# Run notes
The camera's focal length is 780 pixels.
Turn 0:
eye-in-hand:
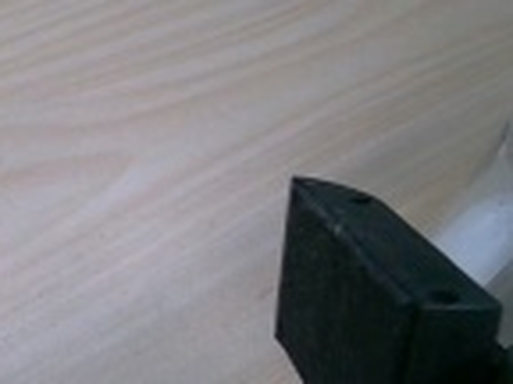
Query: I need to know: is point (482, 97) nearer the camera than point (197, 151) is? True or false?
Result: false
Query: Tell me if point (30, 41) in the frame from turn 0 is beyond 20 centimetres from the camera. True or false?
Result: true
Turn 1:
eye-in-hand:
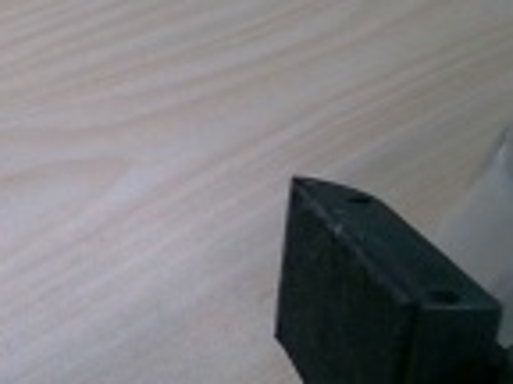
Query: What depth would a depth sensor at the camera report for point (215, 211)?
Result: 23.1 centimetres
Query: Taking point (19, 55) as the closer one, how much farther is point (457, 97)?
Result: 4.2 centimetres
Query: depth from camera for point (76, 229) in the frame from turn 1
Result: 21.2 centimetres
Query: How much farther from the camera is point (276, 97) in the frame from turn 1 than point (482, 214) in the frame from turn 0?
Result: 9.6 centimetres
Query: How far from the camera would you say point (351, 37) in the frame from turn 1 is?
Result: 30.4 centimetres
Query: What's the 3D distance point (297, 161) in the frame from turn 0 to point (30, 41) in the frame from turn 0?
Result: 9.8 centimetres
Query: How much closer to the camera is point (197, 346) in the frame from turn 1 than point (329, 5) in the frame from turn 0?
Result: 11.2 centimetres
